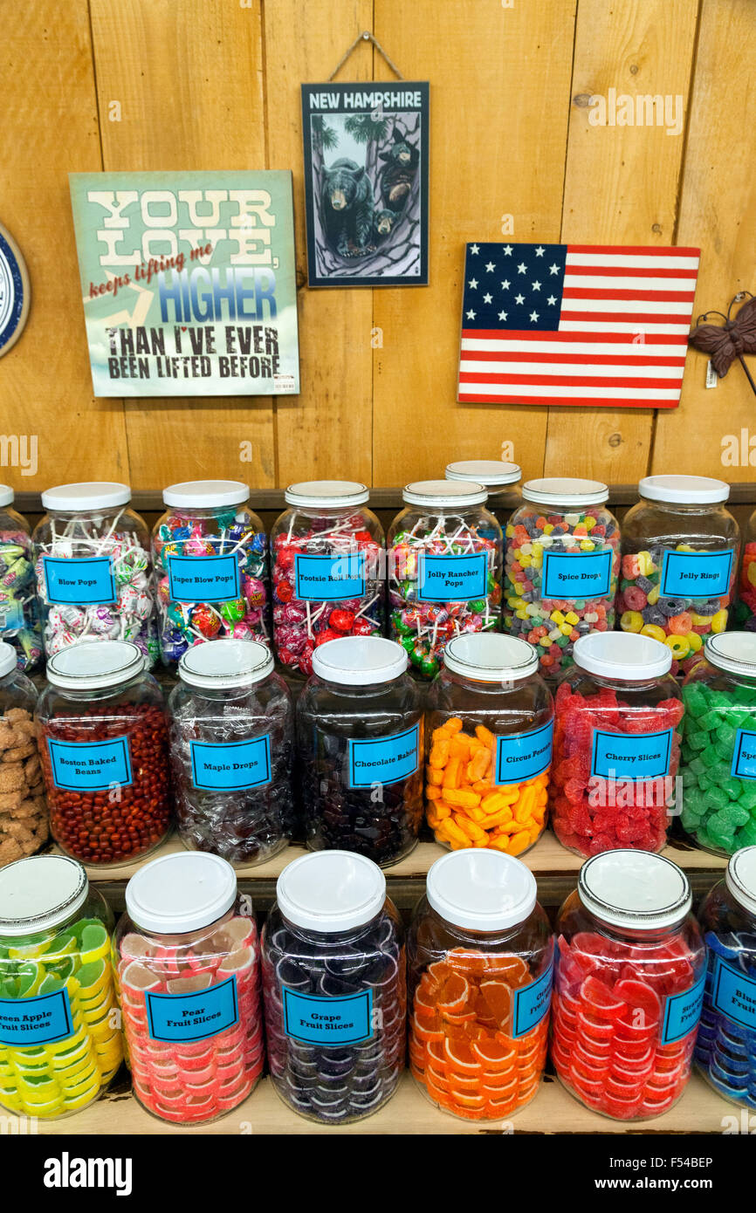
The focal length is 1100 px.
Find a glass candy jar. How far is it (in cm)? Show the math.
Pixel: (479, 986)
Endpoints: (479, 853), (479, 1120)
Size in the image = 1120 - 853 = 267 px
Actual size ≈ 25.7 cm
Depth = focal length × actual size / size in the image = 1100 × 25.7 / 267 = 105.9 cm
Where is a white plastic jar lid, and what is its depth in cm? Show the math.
Pixel: (635, 889)
Endpoints: (578, 879), (692, 901)
Size in the image = √((692 - 578)² + (901 - 879)²) = 116 px
Actual size ≈ 11.2 cm
Depth = focal length × actual size / size in the image = 1100 × 11.2 / 116 = 106.2 cm
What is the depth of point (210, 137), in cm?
134.7
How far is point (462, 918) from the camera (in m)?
1.02
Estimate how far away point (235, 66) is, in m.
1.33
